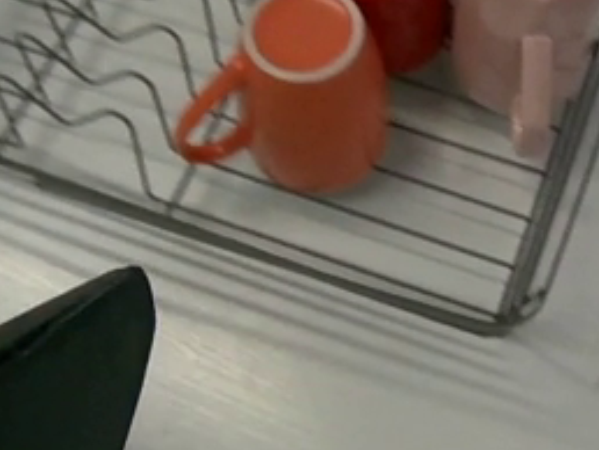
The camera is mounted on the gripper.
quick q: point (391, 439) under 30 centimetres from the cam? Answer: nope
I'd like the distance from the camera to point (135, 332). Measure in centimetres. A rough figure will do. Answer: 15
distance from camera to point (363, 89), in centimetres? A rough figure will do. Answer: 45
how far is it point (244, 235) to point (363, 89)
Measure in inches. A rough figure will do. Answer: 5
